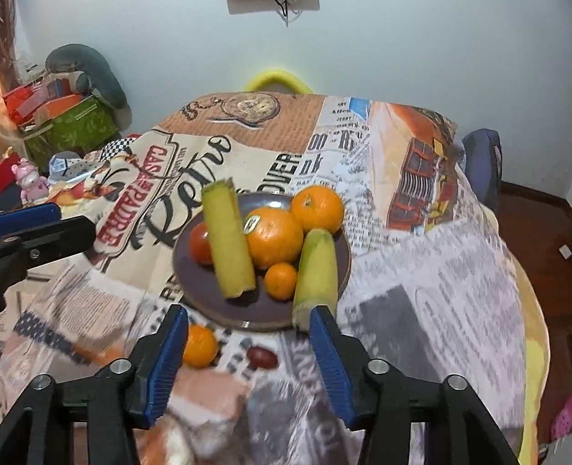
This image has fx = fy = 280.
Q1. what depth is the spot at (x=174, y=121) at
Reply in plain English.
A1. Looks like 545 millimeters.

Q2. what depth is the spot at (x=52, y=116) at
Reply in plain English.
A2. Looks like 948 millimeters.

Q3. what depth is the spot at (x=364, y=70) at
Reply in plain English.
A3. Looks like 1123 millimeters.

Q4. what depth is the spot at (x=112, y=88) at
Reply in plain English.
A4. Looks like 1188 millimeters.

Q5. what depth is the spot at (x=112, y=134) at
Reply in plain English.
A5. Looks like 1426 millimeters.

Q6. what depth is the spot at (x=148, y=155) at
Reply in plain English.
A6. Looks like 472 millimeters.

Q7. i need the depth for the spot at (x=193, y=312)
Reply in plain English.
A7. It's roughly 260 millimeters from the lens.

